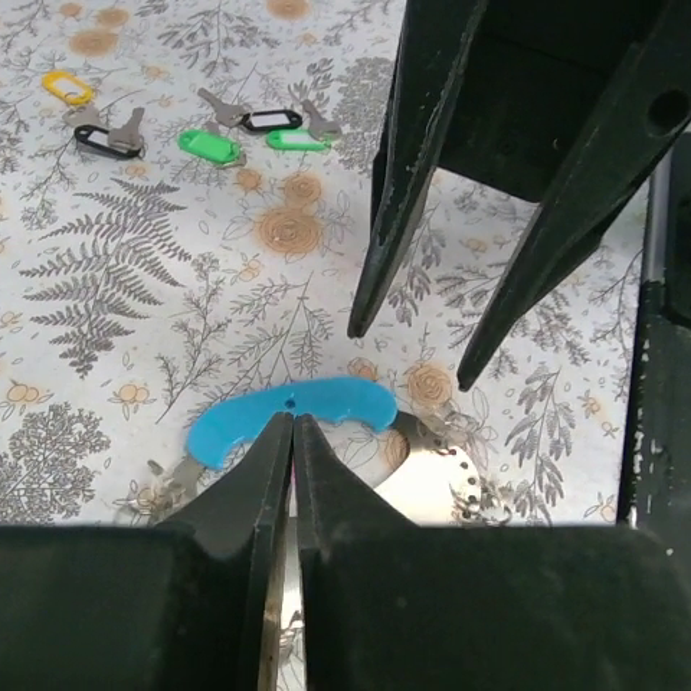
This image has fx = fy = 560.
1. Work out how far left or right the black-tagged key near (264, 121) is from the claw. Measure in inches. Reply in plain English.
Looks like 1.0 in left.
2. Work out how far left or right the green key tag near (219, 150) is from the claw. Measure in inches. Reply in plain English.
Looks like 2.3 in left.
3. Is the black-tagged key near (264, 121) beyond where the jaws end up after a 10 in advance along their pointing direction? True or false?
True
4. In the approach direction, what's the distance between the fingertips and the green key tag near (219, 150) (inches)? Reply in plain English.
Approx. 11.6 in.
